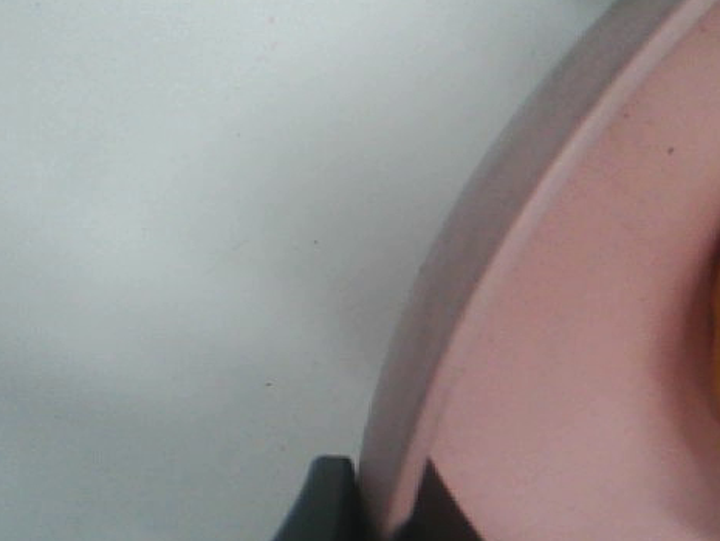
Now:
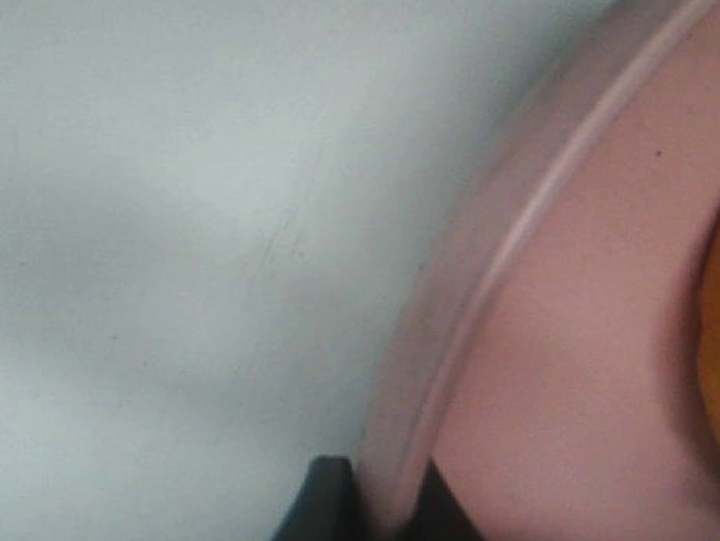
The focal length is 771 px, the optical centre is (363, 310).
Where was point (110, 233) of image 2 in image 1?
out of view
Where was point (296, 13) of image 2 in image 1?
out of view
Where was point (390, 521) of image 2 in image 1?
on the gripper
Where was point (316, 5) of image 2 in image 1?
out of view
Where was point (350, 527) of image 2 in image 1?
on the gripper
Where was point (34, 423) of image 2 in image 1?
out of view
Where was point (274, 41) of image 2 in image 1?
out of view
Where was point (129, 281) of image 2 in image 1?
out of view
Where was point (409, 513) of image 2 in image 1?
on the gripper
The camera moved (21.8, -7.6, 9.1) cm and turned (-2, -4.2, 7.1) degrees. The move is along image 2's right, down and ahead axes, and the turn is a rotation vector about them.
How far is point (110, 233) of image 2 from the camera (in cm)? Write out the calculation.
In image 1: out of view, so can't triangulate
Depth by eye ≈ 16.9 cm
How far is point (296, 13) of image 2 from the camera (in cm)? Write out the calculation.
In image 1: out of view, so can't triangulate
Depth by eye ≈ 16.9 cm
